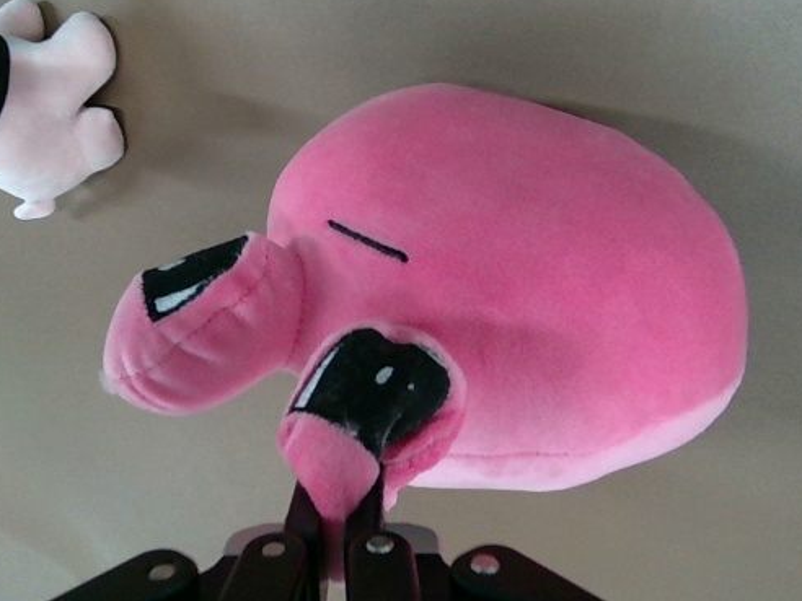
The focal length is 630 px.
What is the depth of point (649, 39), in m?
0.268
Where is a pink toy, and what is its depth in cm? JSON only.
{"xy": [497, 295], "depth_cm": 17.9}
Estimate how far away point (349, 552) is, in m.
0.116
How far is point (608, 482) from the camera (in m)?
0.344
